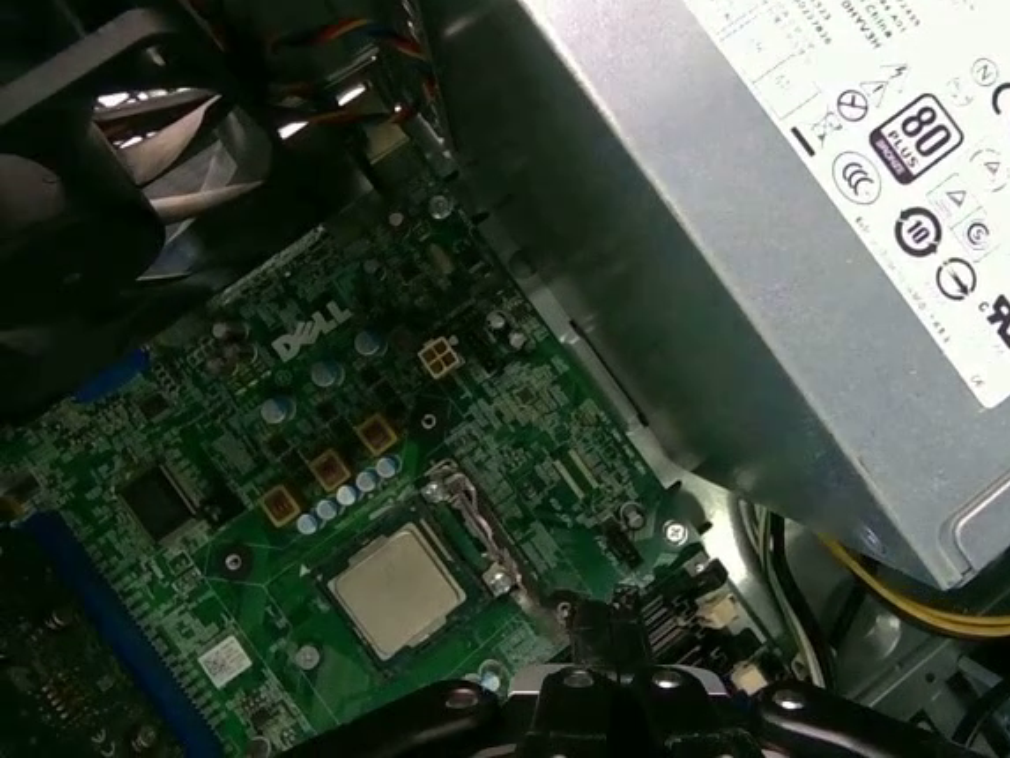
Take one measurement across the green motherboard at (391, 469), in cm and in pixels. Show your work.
Physical size ≈ 15.9 cm
Edges: (142, 632), (567, 355)
Apparent size = √((567 - 142)² + (632 - 355)²) = 507 px
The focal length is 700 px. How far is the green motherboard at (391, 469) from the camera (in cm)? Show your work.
Distance from the camera = focal length × physical size / apparent size = 700 × 15.9 / 507 = 22.0 cm
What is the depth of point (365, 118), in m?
0.184
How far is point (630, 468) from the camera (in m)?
0.232
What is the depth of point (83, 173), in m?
0.117
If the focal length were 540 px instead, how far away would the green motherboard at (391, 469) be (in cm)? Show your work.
Distance from the camera = focal length × physical size / apparent size = 540 × 15.9 / 507 = 16.9 cm
